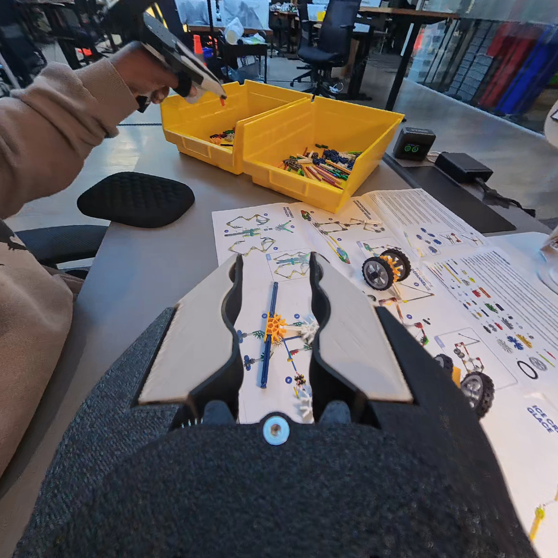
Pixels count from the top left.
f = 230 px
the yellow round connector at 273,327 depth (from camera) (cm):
26
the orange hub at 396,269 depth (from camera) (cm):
29
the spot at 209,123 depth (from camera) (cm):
60
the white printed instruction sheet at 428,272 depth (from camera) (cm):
34
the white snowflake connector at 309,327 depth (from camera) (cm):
27
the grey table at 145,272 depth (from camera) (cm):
31
